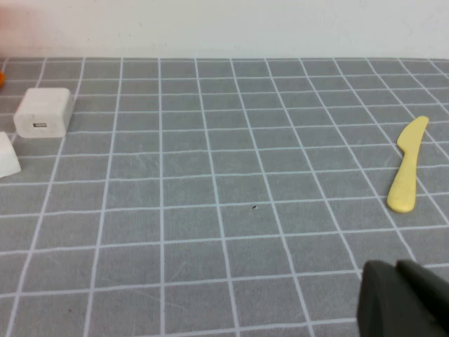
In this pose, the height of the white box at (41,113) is three centimetres.
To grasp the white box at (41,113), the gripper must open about six centimetres.
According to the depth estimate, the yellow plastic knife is forty centimetres from the camera.
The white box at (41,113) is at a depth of forty-three centimetres.
